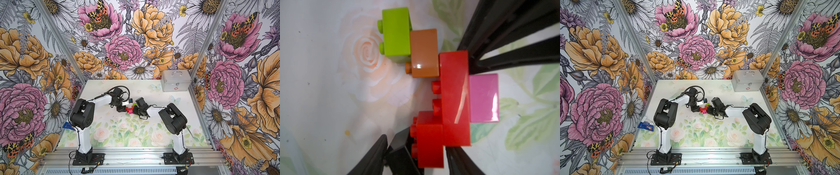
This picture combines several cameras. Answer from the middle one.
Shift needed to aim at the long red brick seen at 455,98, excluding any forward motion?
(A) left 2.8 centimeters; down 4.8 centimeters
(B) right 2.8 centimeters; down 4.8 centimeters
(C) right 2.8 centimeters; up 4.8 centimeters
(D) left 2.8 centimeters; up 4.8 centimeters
(C) right 2.8 centimeters; up 4.8 centimeters
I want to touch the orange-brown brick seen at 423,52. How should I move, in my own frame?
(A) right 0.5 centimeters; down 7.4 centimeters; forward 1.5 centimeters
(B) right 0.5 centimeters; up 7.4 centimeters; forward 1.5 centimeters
(B) right 0.5 centimeters; up 7.4 centimeters; forward 1.5 centimeters
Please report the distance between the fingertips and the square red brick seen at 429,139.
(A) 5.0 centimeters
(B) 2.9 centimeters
(B) 2.9 centimeters
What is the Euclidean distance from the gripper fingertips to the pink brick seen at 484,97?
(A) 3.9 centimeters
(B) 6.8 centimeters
(B) 6.8 centimeters
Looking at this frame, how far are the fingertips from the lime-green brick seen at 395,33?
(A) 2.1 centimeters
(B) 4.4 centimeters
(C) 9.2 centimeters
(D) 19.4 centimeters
(C) 9.2 centimeters
